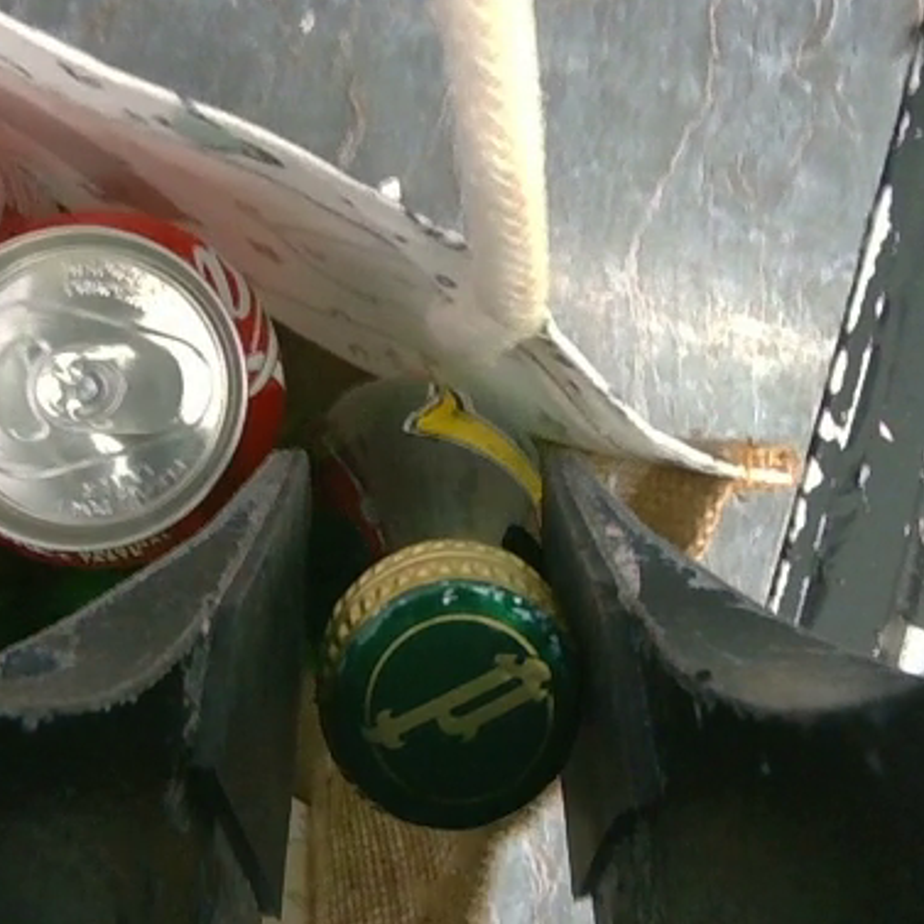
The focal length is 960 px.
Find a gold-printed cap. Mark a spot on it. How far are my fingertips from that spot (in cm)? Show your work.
Where the fingertips would meet: at (428, 472), depth: about 14.9 cm
Gold-printed cap: at (447, 692), depth: about 9.8 cm
Ahead = object depth - fingertip depth = 9.8 - 14.9 = -5.1 cm
Right of the fingertips: about 0.3 cm
Down from the fingertips: about 1.6 cm
Total distance = sqrt(ahead^2 + right^2 + down^2) = sqrt((-5.1)^2 + 0.3^2 + 1.6^2) = 5.4 cm
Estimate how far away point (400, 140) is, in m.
0.28
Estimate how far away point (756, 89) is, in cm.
30.3
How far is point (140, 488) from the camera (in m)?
0.16
